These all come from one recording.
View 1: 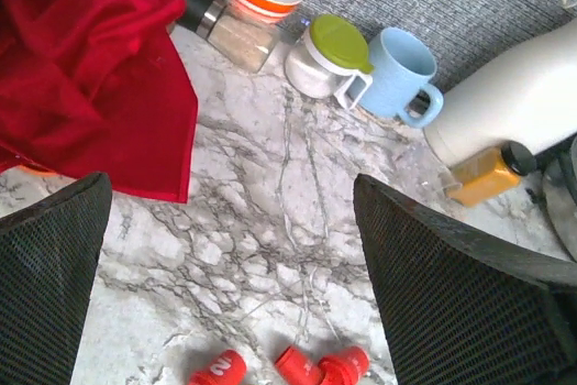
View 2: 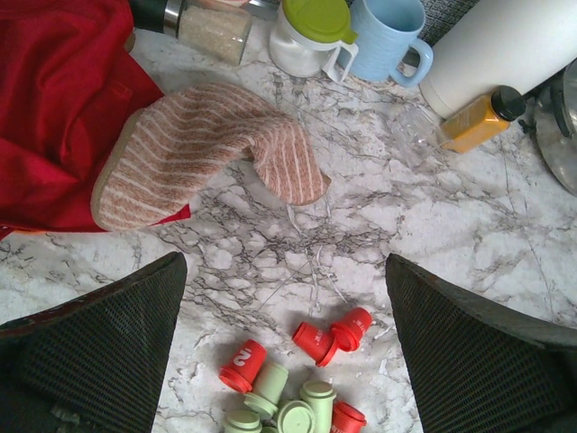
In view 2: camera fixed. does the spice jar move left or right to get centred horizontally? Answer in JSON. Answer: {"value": "left"}
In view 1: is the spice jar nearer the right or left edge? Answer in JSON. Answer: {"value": "right"}
